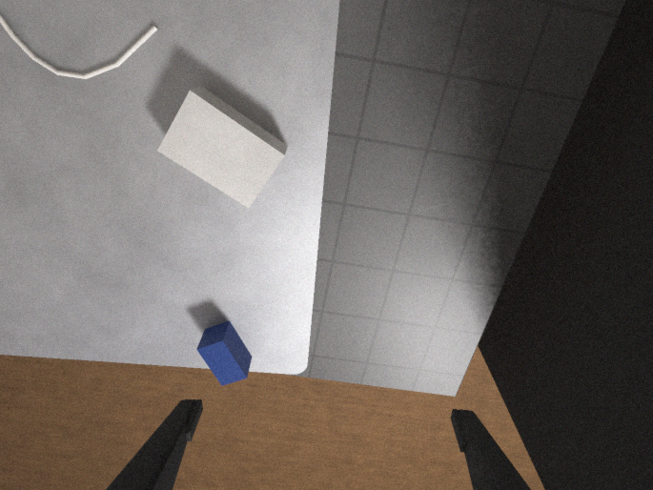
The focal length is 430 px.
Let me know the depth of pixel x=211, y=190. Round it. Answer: 0.36m.
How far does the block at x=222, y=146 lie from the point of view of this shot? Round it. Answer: 0.31m.
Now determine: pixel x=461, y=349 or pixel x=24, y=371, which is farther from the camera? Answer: Pixel x=24, y=371.
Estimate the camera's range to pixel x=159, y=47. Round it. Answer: 0.31m.
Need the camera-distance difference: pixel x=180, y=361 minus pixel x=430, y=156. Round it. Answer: 0.10m.
